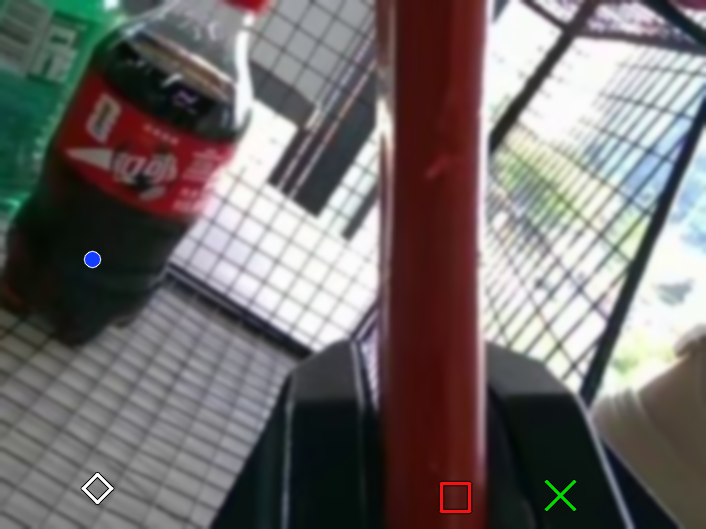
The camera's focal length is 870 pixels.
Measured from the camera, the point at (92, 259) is 30.2 centimeters away.
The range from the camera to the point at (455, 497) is 6.1 centimeters.
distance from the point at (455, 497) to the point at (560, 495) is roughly 0.9 centimeters
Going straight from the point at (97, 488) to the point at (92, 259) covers 8.3 centimeters.
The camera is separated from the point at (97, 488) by 26.3 centimeters.
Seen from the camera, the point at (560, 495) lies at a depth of 6.5 centimeters.
